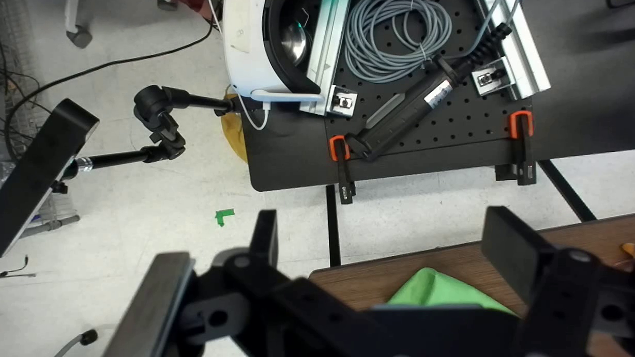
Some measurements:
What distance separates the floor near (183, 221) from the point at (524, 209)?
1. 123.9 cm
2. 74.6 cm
1. 123.9 cm
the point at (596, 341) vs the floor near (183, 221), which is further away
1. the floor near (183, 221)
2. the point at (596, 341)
1. the floor near (183, 221)
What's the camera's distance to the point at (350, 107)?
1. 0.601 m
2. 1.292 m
1. 0.601 m
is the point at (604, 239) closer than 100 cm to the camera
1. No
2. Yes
2. Yes
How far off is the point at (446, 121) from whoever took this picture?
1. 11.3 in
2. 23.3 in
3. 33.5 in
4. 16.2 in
2. 23.3 in
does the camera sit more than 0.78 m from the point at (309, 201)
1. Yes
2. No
1. Yes
